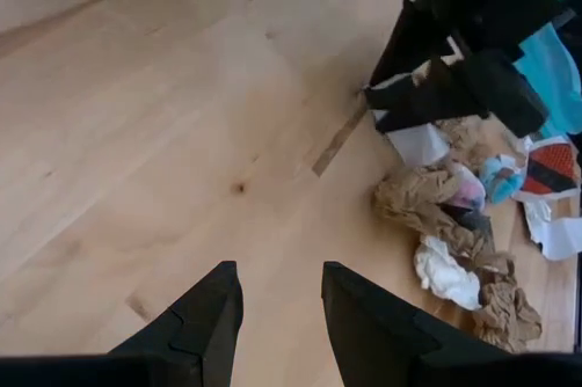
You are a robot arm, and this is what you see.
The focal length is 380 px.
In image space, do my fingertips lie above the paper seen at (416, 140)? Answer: No.
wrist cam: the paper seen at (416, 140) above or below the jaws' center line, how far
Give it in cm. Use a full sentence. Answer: In the tool frame, the up-or-down offset from the tool line to the paper seen at (416, 140) is 0.5 cm up.
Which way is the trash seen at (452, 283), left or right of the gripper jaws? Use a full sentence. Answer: Relative to the gripper, the trash seen at (452, 283) is on the right.
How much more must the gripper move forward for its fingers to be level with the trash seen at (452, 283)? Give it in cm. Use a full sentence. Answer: The trash seen at (452, 283) lies ahead of the gripper tips, along the gripper axis, by 16.5 cm.
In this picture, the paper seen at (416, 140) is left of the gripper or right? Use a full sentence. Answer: In this image, the paper seen at (416, 140) sits on the gripper's right.
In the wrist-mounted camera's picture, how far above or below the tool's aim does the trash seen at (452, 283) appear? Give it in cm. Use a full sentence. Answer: The up/down offset of the trash seen at (452, 283) from the tool axis, in the gripper's own frame, is 9.9 cm down.
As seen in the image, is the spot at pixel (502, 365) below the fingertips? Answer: Yes.
